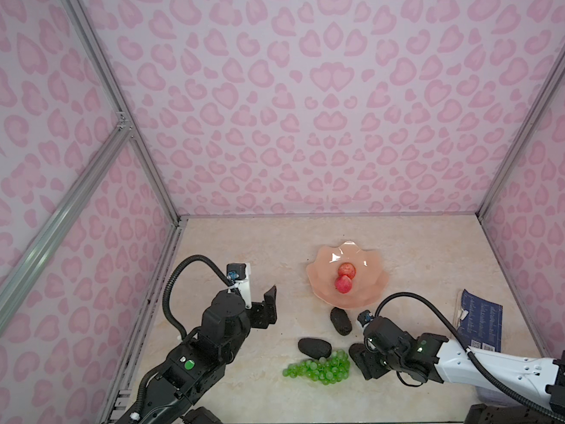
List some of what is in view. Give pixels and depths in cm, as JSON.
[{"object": "green grape bunch", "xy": [334, 369], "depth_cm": 80.8}, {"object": "dark avocado", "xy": [316, 348], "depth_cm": 85.6}, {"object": "dark avocado near bowl", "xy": [339, 318], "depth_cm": 91.4}]
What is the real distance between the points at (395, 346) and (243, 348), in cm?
45.2
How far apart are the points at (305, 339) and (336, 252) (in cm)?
31.3
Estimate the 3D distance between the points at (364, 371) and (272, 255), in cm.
51.8
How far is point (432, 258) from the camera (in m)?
1.104
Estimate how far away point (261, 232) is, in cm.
118.9
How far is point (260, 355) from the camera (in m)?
0.892
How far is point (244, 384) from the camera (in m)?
0.846
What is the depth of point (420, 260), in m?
1.096
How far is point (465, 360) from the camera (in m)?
0.545
